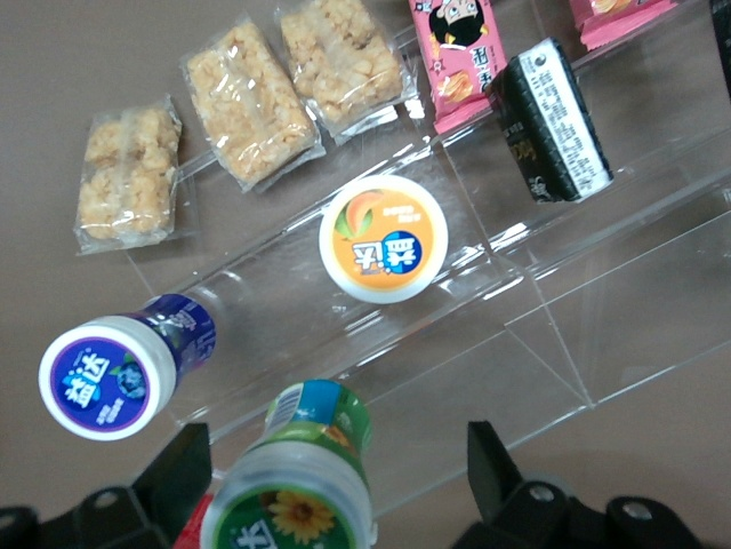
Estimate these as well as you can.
### Figure out whether the green gum @ (299, 486) lies left or right of the hand.
left

### Estimate how far from the lens the green gum @ (299, 486) is. A rough figure will do. Don't use digits.
thirteen centimetres

